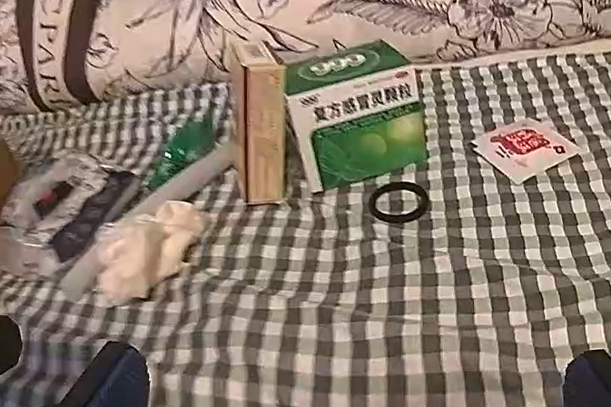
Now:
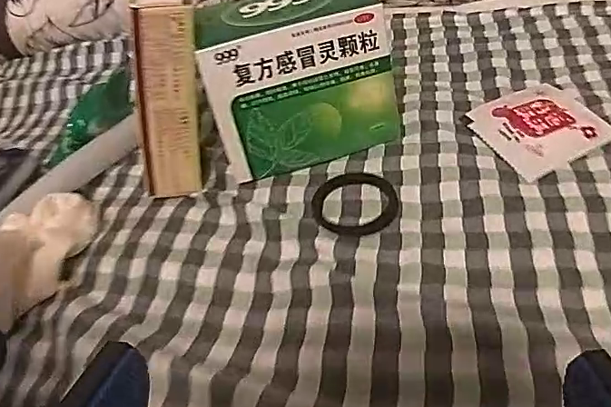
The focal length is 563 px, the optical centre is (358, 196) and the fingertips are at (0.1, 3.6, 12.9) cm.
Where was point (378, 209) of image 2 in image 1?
[414, 205]
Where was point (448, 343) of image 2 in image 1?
[469, 280]
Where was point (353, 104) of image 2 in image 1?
[394, 135]
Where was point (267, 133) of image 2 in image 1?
[334, 155]
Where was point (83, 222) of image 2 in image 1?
[196, 221]
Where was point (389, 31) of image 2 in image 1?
[416, 83]
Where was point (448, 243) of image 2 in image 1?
[464, 224]
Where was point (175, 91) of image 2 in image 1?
[270, 126]
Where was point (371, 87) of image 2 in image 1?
[407, 122]
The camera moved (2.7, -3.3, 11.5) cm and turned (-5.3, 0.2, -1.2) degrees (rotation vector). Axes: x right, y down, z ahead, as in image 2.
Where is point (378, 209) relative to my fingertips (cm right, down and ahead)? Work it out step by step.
In image 1: (414, 205)
Lens distortion: small
Without the rotation = (414, 205) rotated by (5.3, -0.2, 1.2) degrees = (413, 154)
Shift in y = 154 − 209 = -55 px
Pixels from centre = 154 − 196 = -42 px
Depth = (focal length × move down − pixels from centre × move ahead) / shift = (563 × (-3.3) − (-42) × 11.5) / (-55) = (-1857.9 − (-483)) / (-55) = -1374.9 / (-55) = 25.0 cm
Right of the camera = (x − centre x) × depth / focal length = (378 − 358) × 25.0 / 563 = 0.9 cm
Down from the camera = (y − centre y) × depth / focal length = (209 − 196) × 25.0 / 563 = 0.6 cm
From the fingertips = (right, down, depth) − fingertips = (0.9, 0.6, 25.0) − (0.1, 3.6, 12.9) = (0.8, -3.0, 12.1) cm
Between the fingers? no
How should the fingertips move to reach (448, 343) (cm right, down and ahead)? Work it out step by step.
In image 1: (469, 280)
Lens distortion: small
Without the rotation = (469, 280) rotated by (5.3, -0.2, 1.2) degrees = (465, 230)
Shift in y = 230 − 343 = -113 px
Pixels from centre = 230 − 196 = 34 px
Depth = (focal length × move down − pixels from centre × move ahead) / shift = (563 × (-3.3) − 34 × 11.5) / (-113) = (-1857.9 − 391) / (-113) = -2248.9 / (-113) = 19.9 cm
Right of the camera ≈ 3.3 cm
Down from the camera ≈ 5.4 cm
From the fingertips = (right, down, depth) − fingertips = (3.3, 5.4, 19.9) − (0.1, 3.6, 12.9) = (3.2, 1.8, 7.0) cm
Between the fingers? no
